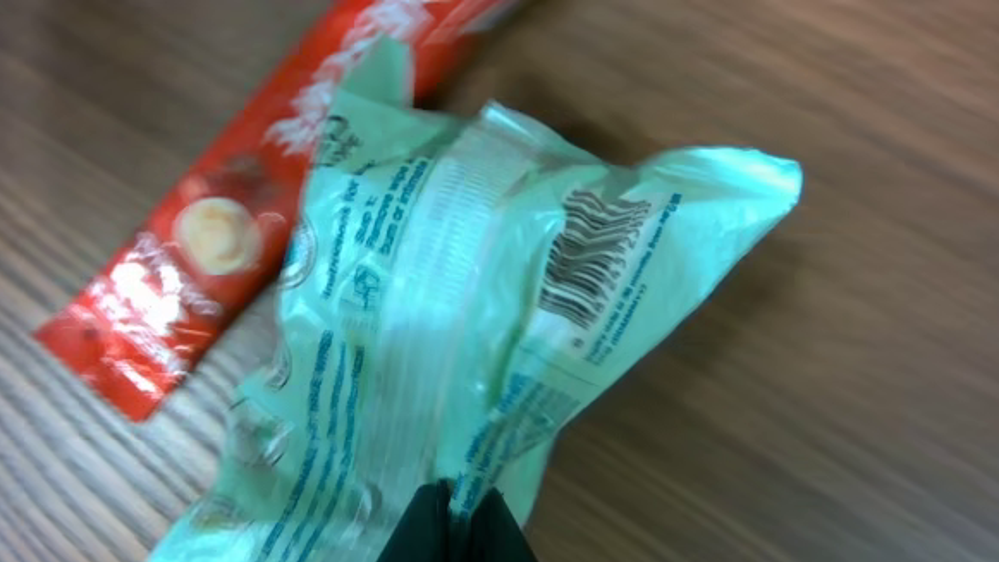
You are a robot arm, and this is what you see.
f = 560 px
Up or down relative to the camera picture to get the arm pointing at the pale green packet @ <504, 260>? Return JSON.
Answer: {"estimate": "up"}
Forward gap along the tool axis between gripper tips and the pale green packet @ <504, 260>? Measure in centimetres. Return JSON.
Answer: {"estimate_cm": 1.6}
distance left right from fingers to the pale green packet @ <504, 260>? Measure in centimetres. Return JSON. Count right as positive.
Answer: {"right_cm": 0.8}
